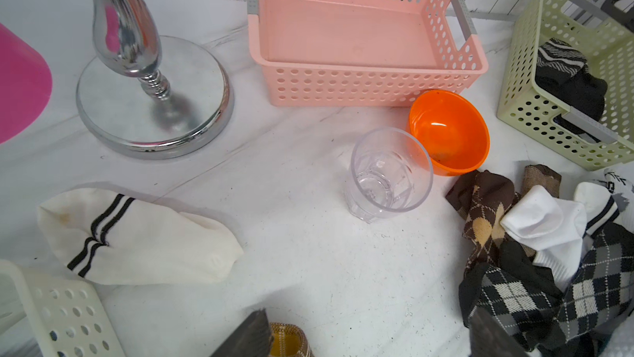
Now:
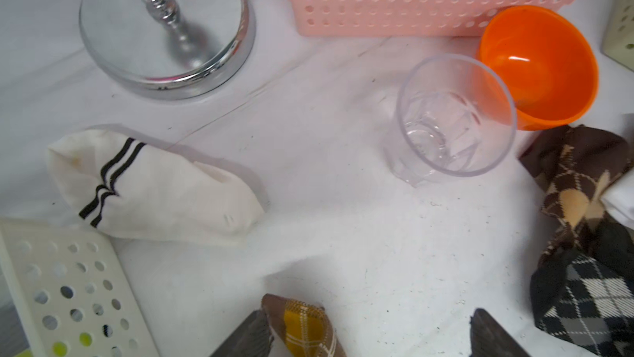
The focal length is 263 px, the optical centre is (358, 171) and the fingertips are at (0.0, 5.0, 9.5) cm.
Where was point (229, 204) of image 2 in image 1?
[213, 247]
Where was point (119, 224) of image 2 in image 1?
[108, 272]
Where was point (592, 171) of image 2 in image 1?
[492, 204]
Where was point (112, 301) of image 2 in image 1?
[102, 343]
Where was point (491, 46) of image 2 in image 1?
[417, 116]
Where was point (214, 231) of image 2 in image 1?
[199, 272]
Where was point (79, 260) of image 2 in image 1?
[74, 305]
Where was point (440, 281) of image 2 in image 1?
[392, 298]
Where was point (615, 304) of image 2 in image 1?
[517, 302]
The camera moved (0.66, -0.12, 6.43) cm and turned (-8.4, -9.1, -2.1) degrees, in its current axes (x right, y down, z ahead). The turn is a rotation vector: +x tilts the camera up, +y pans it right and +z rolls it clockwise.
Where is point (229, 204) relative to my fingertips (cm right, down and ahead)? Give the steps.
In image 1: (213, 247)
Lens distortion: small
Corrected for the turn = (213, 247) rotated by (8.4, 9.1, 2.1) degrees = (265, 199)
Shift in x = 265 - 229 = 36 px
Pixels from centre = 265 - 358 = -93 px
Depth = (focal length * move right - pixels from centre * move ahead) / shift = (263 * 0.66 - (-93) * 6.43) / 36 = (173.58 - (-597.99)) / 36 = 771.57 / 36 = 21.4 cm
Right of the camera ≈ -10.6 cm
Down from the camera ≈ 2.5 cm
Offset = (right, down, depth) - fingertips = (-10.6, 2.5, 21.4) - (0.0, 5.0, 9.5) = (-10.6, -2.5, 11.9) cm
If I closed now, would that point be between the fingertips? no
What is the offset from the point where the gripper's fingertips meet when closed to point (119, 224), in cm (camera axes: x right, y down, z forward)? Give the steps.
In image 1: (108, 272)
Lens distortion: small
Corrected for the turn = (108, 272) rotated by (8.4, 9.1, 2.1) degrees = (183, 214)
Shift in x = 183 - 119 = 64 px
Pixels from centre = 183 - 358 = -175 px
Depth = (focal length * move right - pixels from centre * move ahead) / shift = (263 * 0.66 - (-175) * 6.43) / 64 = (173.58 - (-1125.25)) / 64 = 1298.83 / 64 = 20.3 cm
Right of the camera ≈ -18.6 cm
Down from the camera ≈ 3.9 cm
Offset = (right, down, depth) - fingertips = (-18.6, 3.9, 20.3) - (0.0, 5.0, 9.5) = (-18.6, -1.1, 10.8) cm
If I closed now, would that point be between the fingertips? no
